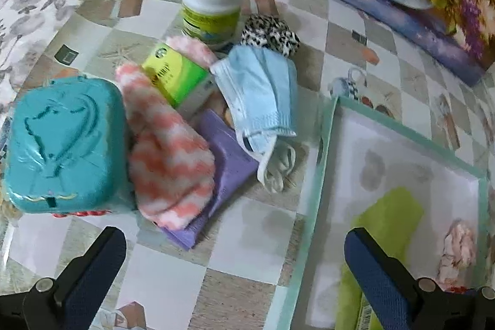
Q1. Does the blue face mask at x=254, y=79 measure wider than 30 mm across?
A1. Yes.

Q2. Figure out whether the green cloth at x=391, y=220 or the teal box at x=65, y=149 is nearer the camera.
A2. The teal box.

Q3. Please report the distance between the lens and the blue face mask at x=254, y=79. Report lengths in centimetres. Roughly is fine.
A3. 19 cm.

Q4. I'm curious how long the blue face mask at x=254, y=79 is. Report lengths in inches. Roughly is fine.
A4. 5 in.

